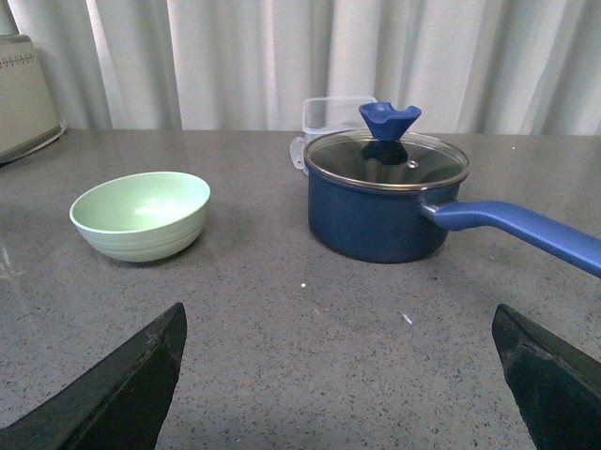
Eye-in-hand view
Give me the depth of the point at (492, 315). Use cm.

Approximately 32.1 centimetres.

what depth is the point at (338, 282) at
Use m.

Approximately 0.359 metres.

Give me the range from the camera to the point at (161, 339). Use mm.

Approximately 83 millimetres.

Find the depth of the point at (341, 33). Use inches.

Approximately 26.8 inches.

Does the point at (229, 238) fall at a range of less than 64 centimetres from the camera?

Yep.

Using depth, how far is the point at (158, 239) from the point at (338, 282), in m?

Approximately 0.174 metres.

